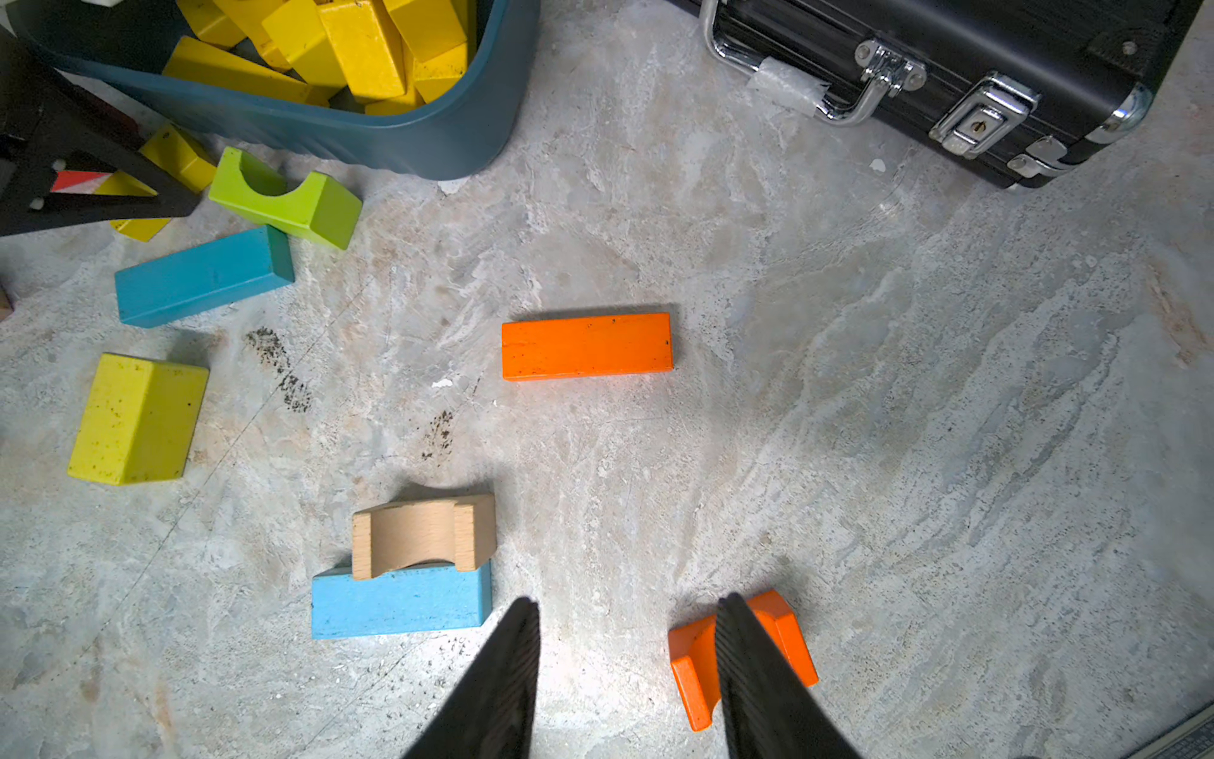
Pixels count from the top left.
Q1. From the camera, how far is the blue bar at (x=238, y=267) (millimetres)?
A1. About 236 millimetres.

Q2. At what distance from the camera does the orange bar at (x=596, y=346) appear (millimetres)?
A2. About 225 millimetres.

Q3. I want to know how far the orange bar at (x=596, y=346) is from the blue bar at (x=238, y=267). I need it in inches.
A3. About 8.0 inches.

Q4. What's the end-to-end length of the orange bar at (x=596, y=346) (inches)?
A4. About 3.5 inches.

